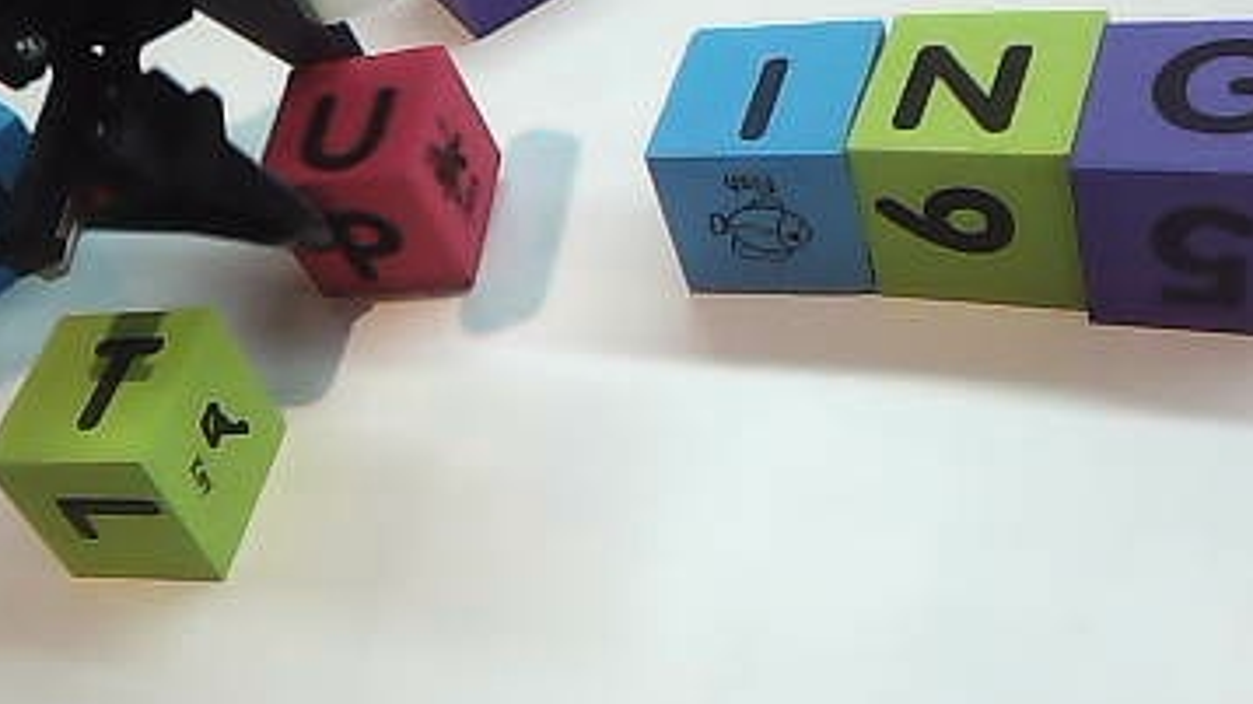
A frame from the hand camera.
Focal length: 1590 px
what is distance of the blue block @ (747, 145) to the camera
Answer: 39.0 cm
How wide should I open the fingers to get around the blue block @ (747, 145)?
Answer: 4.8 cm
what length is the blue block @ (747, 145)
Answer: 7.0 cm
